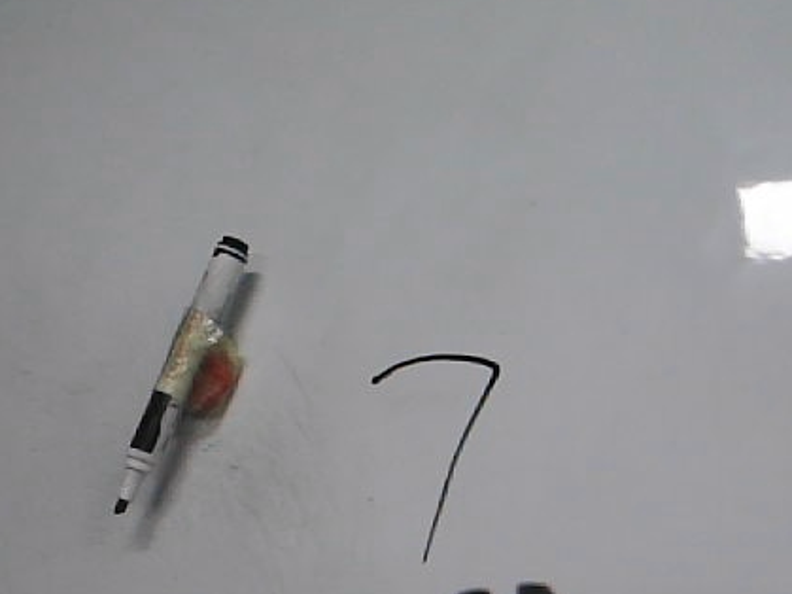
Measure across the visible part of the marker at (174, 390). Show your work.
Actual size ≈ 13.7 cm
Edges: (117, 514), (243, 243)
Size in the image = sqrt((243 - 117)^2 + (514 - 243)^2) = 299 px
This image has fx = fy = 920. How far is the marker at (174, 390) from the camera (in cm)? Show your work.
Distance = focal length * actual size / size in the image = 920 * 13.7 / 299 = 42.2 cm
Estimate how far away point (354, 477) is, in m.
0.395
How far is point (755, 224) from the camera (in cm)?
35.7
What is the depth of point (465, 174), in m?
0.421
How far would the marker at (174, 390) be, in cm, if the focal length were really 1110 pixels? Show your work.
Distance = focal length * actual size / size in the image = 1110 * 13.7 / 299 = 50.9 cm
